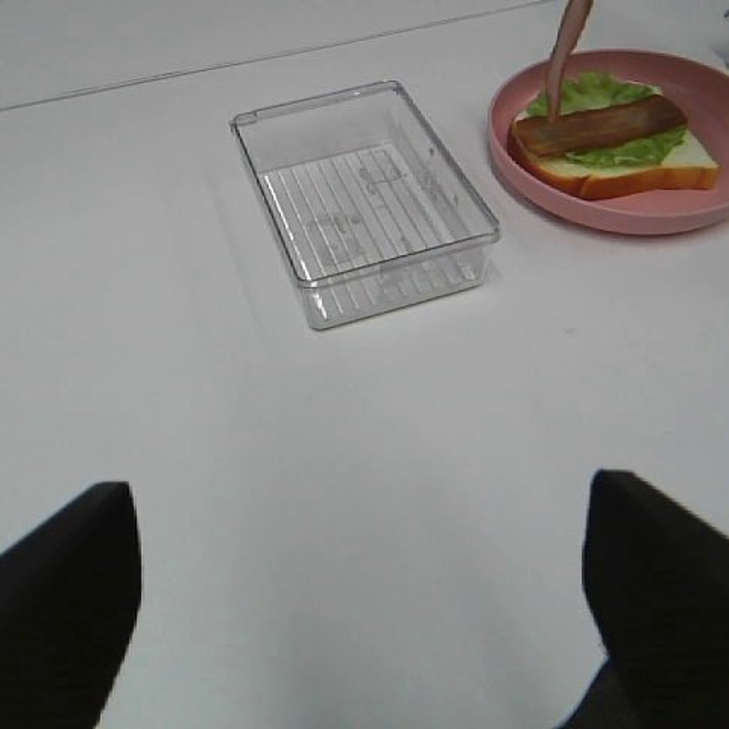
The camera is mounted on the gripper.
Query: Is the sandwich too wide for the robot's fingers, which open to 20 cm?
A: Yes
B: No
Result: B
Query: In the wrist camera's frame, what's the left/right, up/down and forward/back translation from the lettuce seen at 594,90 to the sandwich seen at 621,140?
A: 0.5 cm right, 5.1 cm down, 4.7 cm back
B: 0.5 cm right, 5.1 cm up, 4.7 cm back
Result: A
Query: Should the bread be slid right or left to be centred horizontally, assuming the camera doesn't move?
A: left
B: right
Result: A
